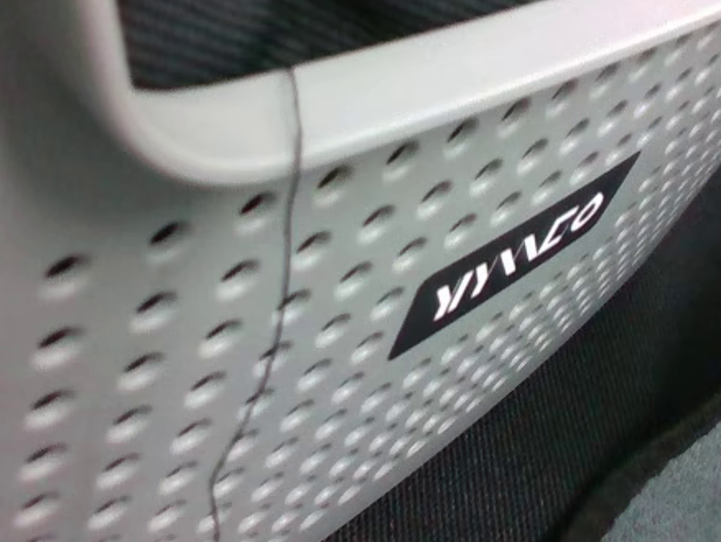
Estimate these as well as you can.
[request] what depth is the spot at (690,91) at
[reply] 7.0 inches.
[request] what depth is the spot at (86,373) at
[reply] 4.1 inches.
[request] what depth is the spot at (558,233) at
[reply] 7.1 inches.
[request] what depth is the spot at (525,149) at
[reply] 5.4 inches.
